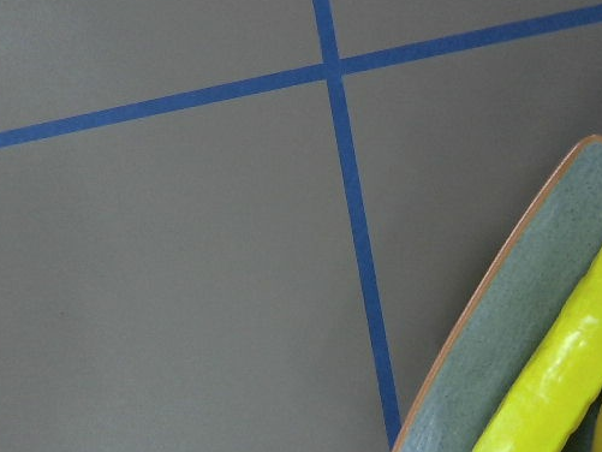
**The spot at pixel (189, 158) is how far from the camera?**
36.4 centimeters.

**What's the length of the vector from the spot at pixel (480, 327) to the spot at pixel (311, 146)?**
14.9 centimeters.

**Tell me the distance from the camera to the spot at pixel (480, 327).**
29.7 centimeters.

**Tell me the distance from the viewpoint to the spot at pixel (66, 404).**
38.0 centimeters.

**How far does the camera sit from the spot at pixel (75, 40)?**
36.7 centimeters.

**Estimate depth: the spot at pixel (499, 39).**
34.3 centimeters.

